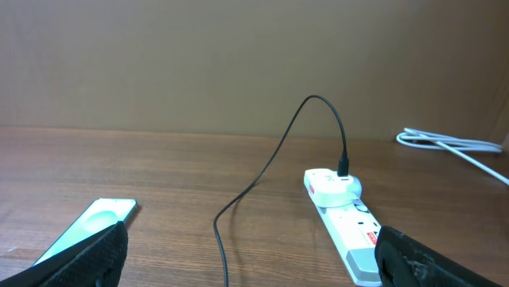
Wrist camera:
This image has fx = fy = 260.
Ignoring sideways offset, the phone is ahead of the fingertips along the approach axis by 8.8 inches.
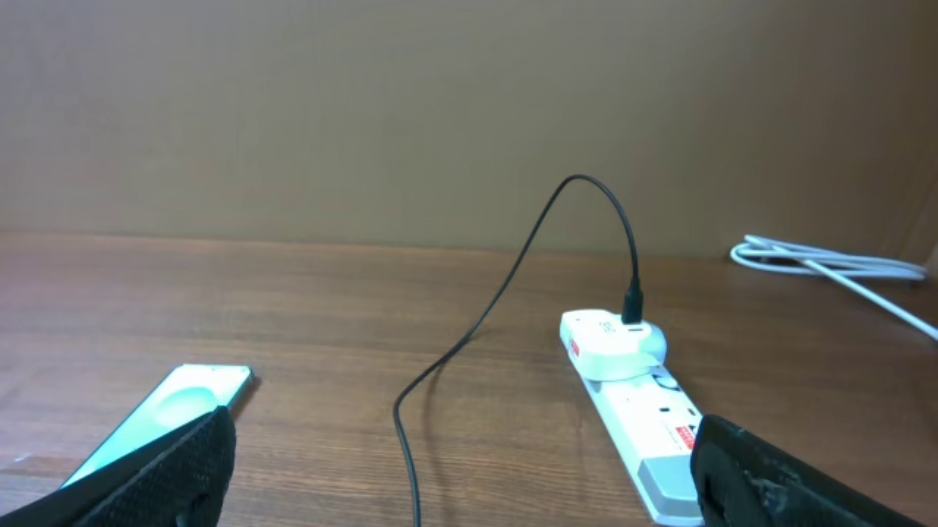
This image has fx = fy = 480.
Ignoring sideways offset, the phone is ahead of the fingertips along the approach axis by 8.8 inches.
